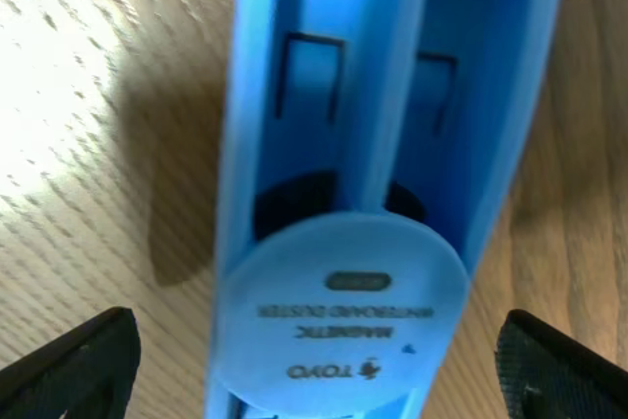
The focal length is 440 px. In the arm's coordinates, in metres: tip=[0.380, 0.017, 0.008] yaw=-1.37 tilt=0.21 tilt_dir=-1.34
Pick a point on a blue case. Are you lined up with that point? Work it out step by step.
Blue case: at (393, 26)
Going straight down, the gripper lands at: (310, 333)
Offset right in the image ≈ 0.012 m
Offset up in the image ≈ 0.064 m
Image right, in the arm's axes = (cos(yaw), sin(yaw)) = (cos(-1.37), sin(-1.37)) = (0.199, -0.980)
Image up, in the arm's axes = (-sin(yaw), cos(yaw)) = (0.980, 0.199)
Move = offset right × image right + offset up × image up = 0.012 × (0.199, -0.980) + 0.064 × (0.980, 0.199) = (0.065, 0.001) m
Goal = tip + move = (0.380, 0.017) + (0.065, 0.001) = (0.445, 0.018) m
Length of the move = √(0.065² + 0.001²) = 0.065 m
Lined up (within 0.02 m)? 0.065 ≥ 0.02, so no
